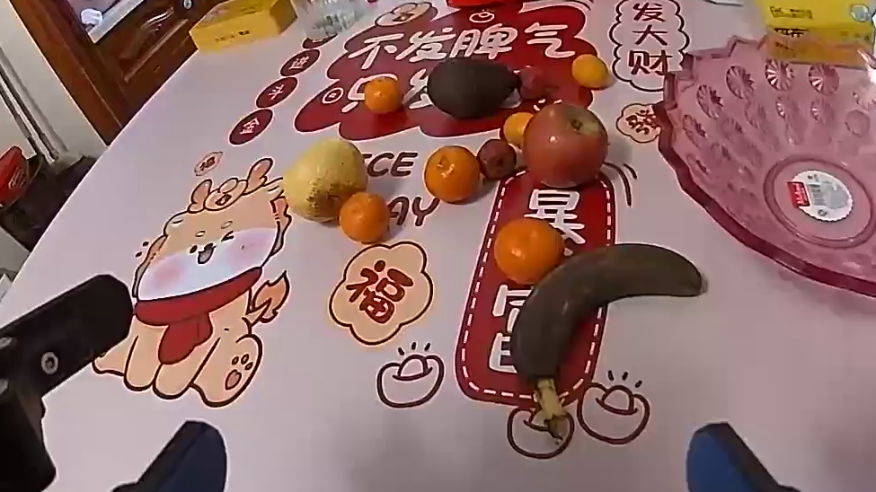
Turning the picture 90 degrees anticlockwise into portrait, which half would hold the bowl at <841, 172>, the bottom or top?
Top

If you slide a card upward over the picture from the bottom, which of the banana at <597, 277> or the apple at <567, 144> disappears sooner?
The banana

